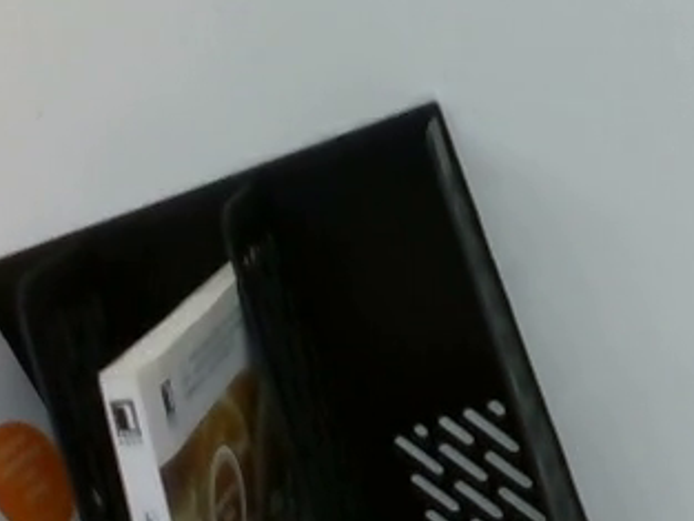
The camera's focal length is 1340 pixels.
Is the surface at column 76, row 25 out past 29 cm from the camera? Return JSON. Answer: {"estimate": true}
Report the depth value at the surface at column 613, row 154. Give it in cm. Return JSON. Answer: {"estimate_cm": 57.3}
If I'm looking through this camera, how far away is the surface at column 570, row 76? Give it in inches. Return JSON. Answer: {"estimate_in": 22.3}
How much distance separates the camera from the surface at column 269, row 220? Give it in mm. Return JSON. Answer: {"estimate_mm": 569}
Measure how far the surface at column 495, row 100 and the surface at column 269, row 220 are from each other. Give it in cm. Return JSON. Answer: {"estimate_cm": 10.9}
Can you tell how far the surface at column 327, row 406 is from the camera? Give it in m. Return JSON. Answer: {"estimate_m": 0.563}
